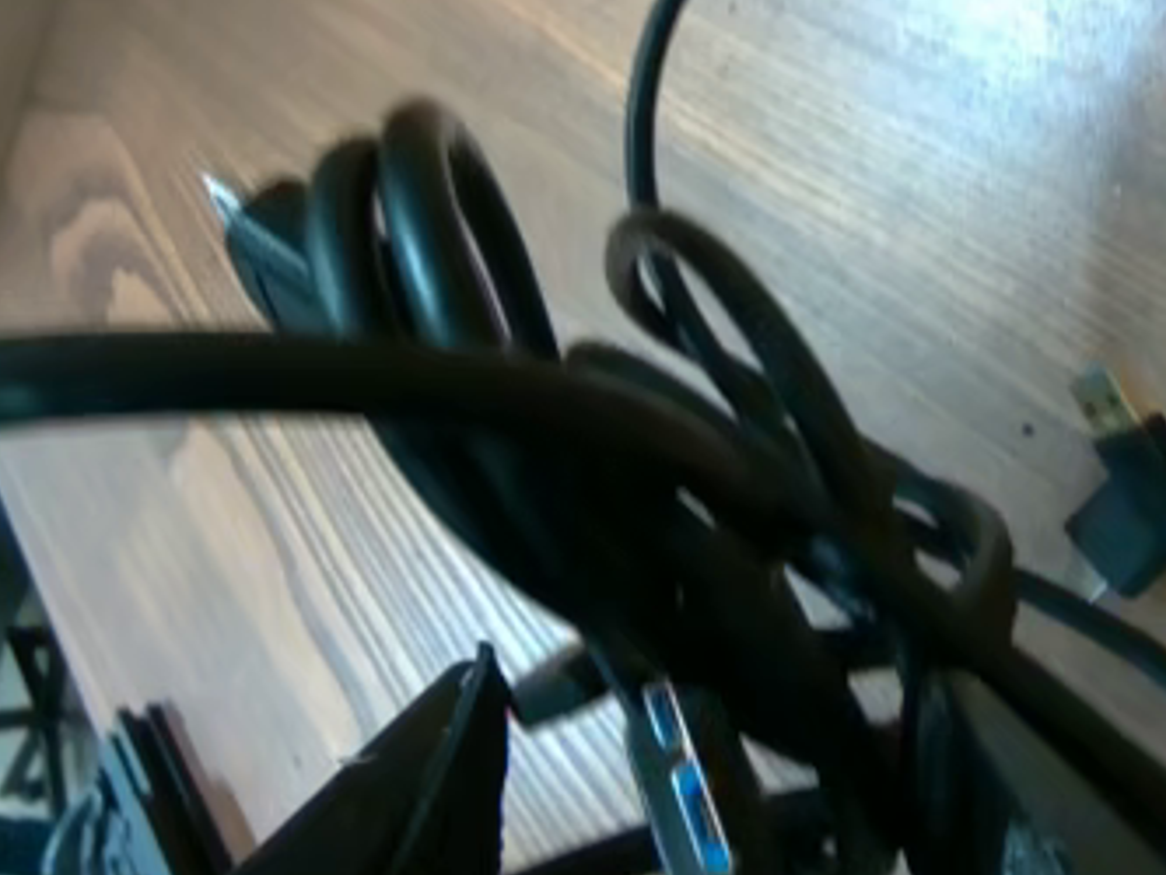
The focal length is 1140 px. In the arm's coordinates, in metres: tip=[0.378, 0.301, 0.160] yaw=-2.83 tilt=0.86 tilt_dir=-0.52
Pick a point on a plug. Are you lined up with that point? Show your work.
Plug: at (1122, 526)
Going straight down, the gripper lands at: (742, 712)
Gap right in the image ≈ -0.024 m (measured parallel to the ground, though from here the point appears right of the landing spot)
Gap up in the image ≈ 0.012 m
Image right, in the arm's axes = (cos(yaw), sin(yaw)) = (cos(-2.83), sin(-2.83)) = (-0.952, -0.307)
Image up, in the arm's axes = (-sin(yaw), cos(yaw)) = (0.307, -0.952)
Move = gap right × image right + gap up × image up = -0.024 × (-0.952, -0.307) + 0.012 × (0.307, -0.952) = (0.027, -0.004) m
Target = tip + move = (0.378, 0.301) + (0.027, -0.004) = (0.405, 0.297) m
Length of the move = √(0.027² + (-0.004)²) = 0.027 m
Lined up (within 0.02 m)? 0.027 ≥ 0.02, so no
